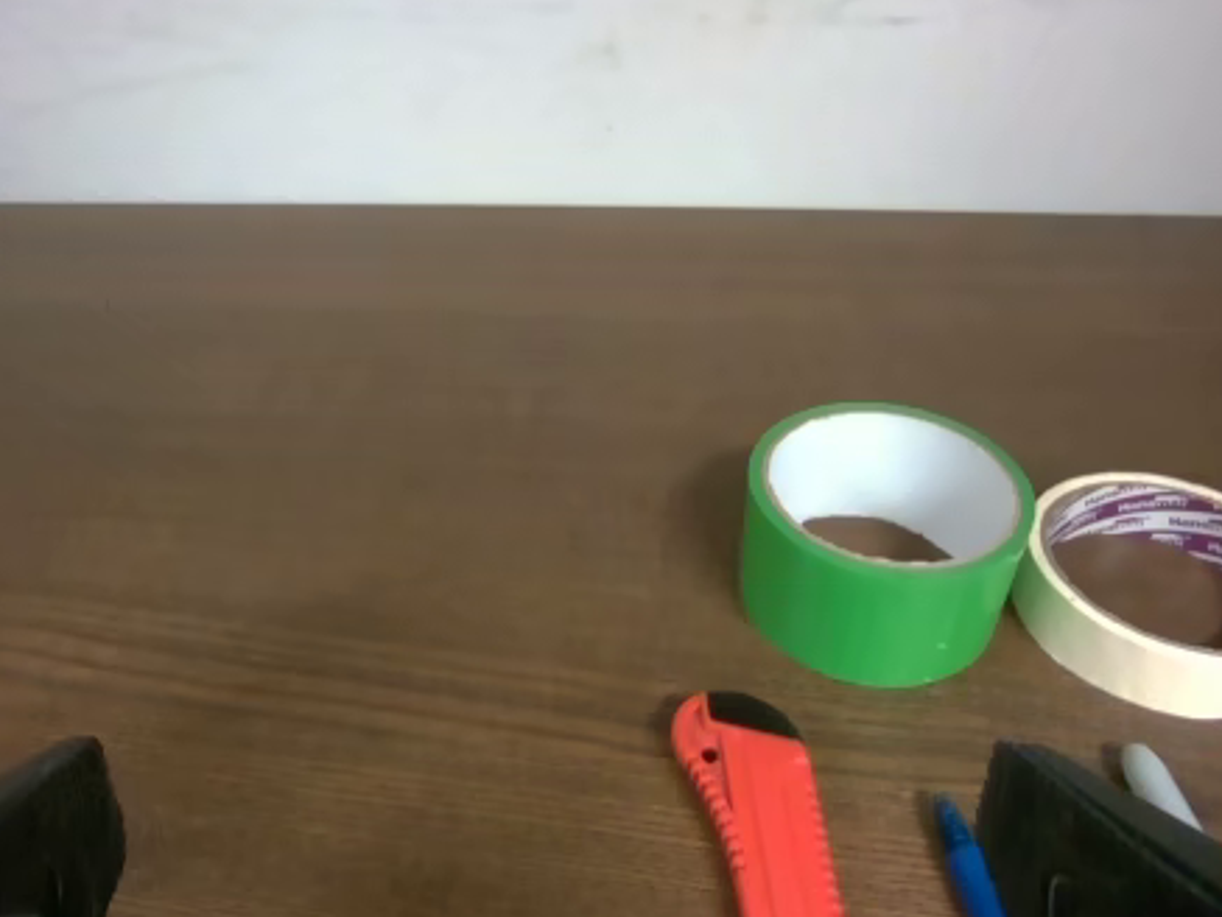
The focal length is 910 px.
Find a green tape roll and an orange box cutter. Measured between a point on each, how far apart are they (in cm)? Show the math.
Green tape roll: at (885, 622), depth ≈ 27.3 cm
Orange box cutter: at (736, 739), depth ≈ 26.1 cm
Gap in the image plane ≈ 5.7 cm
Depth gap = 27.3 - 26.1 = 1.2 cm
Total distance = √(gap in the image plane² + depth gap²) = √(5.7² + 1.2²) = 5.8 cm
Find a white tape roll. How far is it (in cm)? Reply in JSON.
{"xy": [1189, 680], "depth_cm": 26.8}
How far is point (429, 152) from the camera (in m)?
0.611
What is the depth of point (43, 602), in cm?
34.2
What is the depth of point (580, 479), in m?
0.384
